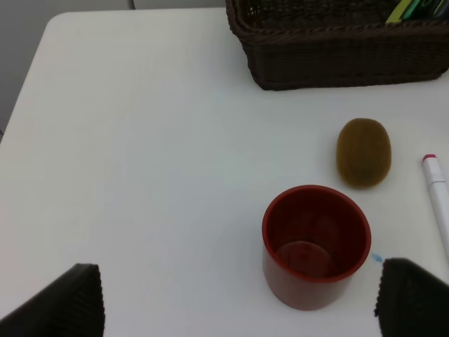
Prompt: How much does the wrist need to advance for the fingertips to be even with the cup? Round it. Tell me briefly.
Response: 25 centimeters or so.

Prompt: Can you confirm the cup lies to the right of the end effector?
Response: yes

